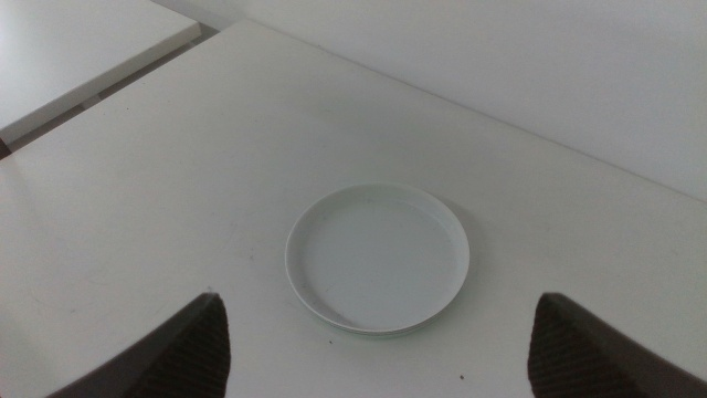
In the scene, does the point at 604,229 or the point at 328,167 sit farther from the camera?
the point at 328,167

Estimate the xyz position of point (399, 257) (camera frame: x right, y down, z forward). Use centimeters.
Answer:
(5.6, 5.8, 52.5)

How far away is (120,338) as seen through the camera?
475 mm

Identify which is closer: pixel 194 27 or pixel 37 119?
pixel 37 119

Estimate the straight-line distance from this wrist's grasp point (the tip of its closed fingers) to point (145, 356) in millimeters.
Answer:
53

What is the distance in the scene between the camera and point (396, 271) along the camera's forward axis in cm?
51.3

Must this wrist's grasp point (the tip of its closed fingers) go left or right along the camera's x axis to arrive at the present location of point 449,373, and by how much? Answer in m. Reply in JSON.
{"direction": "right", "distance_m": 0.084}

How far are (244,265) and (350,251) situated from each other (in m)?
0.113

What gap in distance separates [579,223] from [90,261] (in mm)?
534

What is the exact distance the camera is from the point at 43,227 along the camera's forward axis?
1.889 feet

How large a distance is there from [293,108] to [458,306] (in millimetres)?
376

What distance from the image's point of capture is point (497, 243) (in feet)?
1.767

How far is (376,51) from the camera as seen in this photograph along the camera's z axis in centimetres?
74.5

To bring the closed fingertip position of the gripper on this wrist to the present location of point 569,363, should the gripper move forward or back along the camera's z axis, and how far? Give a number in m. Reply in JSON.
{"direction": "back", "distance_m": 0.019}

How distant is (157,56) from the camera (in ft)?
2.770

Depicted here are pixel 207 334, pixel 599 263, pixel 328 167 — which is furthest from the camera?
pixel 328 167

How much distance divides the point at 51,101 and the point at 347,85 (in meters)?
0.433

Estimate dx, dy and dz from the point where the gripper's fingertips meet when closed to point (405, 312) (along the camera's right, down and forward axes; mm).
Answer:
(50, 74, 361)

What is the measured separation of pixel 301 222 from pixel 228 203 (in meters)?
0.104

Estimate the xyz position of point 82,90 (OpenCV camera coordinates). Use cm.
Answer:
(-40.0, -16.9, 76.1)

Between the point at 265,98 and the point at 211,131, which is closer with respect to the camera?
the point at 211,131

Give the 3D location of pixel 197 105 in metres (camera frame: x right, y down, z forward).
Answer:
(-0.216, -0.139, 0.726)

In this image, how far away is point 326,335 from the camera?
470 mm

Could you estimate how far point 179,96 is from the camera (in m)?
0.743

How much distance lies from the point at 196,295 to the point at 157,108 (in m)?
0.338

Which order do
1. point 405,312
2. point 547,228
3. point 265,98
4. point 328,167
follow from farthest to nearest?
point 265,98
point 328,167
point 547,228
point 405,312

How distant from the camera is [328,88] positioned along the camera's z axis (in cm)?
74.5
